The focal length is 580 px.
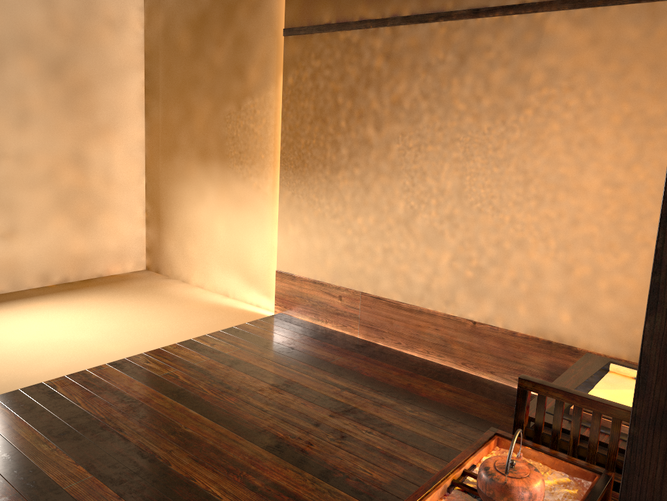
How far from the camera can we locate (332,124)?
3.87m

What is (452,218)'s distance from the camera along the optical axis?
3.38 metres

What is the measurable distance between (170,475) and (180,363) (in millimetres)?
1121

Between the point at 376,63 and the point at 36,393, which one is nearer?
the point at 36,393

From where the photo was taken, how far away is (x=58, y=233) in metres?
4.81

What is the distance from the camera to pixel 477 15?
3137 millimetres

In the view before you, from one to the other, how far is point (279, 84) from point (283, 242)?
1155 millimetres

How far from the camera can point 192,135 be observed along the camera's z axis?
489cm

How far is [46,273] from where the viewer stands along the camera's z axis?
188 inches

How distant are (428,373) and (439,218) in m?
0.91

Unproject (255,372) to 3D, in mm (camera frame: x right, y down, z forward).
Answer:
(-443, 779, 3256)

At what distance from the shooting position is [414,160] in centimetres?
350

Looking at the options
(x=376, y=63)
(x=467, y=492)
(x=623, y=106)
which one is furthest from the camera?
(x=376, y=63)

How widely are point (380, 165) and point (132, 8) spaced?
290cm

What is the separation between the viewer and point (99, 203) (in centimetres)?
506

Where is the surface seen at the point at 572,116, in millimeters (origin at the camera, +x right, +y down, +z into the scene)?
(1196, -587, 2894)

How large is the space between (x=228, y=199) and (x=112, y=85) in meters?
1.48

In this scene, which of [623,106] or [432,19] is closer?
[623,106]

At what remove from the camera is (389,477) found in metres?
2.31

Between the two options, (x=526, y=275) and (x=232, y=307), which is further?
(x=232, y=307)

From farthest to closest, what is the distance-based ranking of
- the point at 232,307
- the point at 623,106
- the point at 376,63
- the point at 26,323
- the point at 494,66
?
1. the point at 232,307
2. the point at 26,323
3. the point at 376,63
4. the point at 494,66
5. the point at 623,106

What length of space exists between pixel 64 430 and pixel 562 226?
8.43 ft

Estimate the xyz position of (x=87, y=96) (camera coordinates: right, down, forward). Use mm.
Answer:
(-2059, -1150, 4835)
